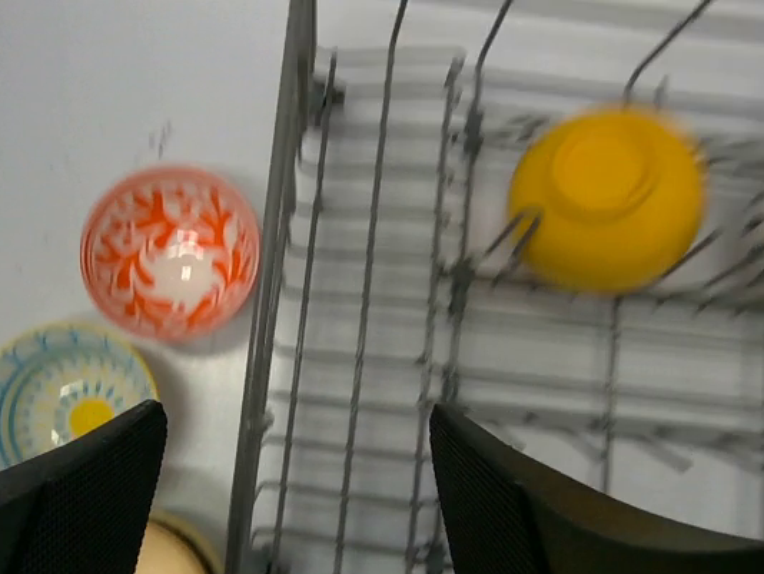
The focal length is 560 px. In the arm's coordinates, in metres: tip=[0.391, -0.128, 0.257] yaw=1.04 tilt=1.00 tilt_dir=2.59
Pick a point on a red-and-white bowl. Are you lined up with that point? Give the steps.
Red-and-white bowl: at (169, 252)
Going straight down, the gripper lands at: (300, 414)
Error right in the picture ≈ -0.095 m
Error up in the picture ≈ 0.112 m
Picture right, in the arm's axes = (cos(yaw), sin(yaw)) = (cos(1.04), sin(1.04)) = (0.506, 0.862)
Picture up, in the arm's axes = (-sin(yaw), cos(yaw)) = (-0.862, 0.506)
Move = error right × picture right + error up × picture up = -0.095 × (0.506, 0.862) + 0.112 × (-0.862, 0.506) = (-0.145, -0.025) m
Target = tip + move = (0.391, -0.128) + (-0.145, -0.025) = (0.246, -0.153) m
Length of the move = √((-0.145)² + (-0.025)²) = 0.147 m
Lined up (within 0.02 m)? 0.147 ≥ 0.02, so no
